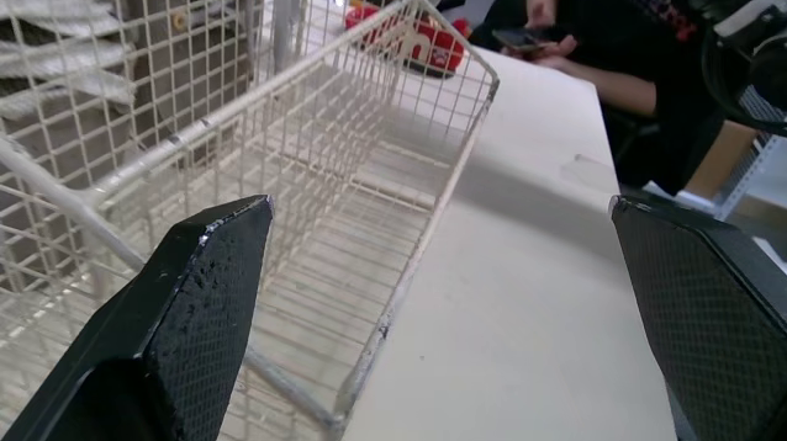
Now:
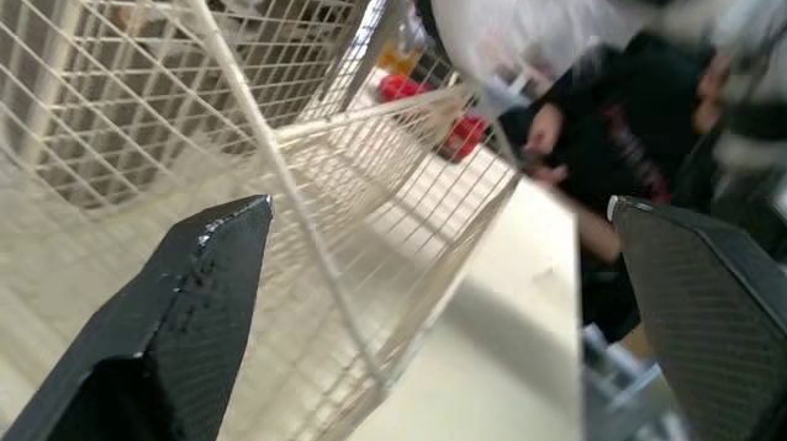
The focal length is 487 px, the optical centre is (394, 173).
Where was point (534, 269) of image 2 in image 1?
[561, 158]
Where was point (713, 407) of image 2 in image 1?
on the gripper
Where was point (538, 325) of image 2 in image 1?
[576, 218]
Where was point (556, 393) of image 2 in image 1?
[611, 282]
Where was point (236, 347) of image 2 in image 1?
on the gripper
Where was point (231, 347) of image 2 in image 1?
on the gripper
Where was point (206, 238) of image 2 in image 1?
on the gripper
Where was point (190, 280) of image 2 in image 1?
on the gripper
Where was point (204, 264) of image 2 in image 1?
on the gripper
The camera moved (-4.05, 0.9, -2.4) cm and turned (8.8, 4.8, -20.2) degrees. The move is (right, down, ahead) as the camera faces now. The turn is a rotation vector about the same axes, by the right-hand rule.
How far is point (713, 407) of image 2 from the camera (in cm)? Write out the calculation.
In image 1: it moves with the camera, so can't triangulate
Depth by eye ≈ 6.8 cm
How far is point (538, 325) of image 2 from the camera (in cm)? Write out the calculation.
In image 1: (576, 218)
Lens distortion: small
Without the rotation = (576, 218) rotated by (-8.8, -4.8, 20.2) degrees = (497, 346)
Shift in x = 497 − 538 = -41 px
Pixels from centre = 497 − 394 = 103 px
Depth = (focal length × move right − pixels from centre × move ahead) / shift = (487 × (-4.05) − 103 × (-2.4)) / (-41) = (-1972.35 − (-247.2)) / (-41) = -1725.15 / (-41) = 42.1 cm
